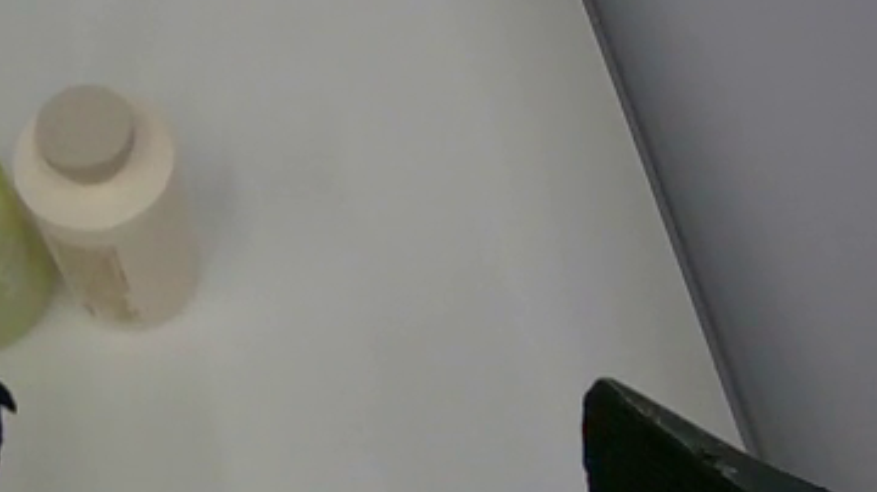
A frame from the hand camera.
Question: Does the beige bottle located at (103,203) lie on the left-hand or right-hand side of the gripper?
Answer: Left.

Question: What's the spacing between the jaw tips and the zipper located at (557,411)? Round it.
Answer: No zipper visible.

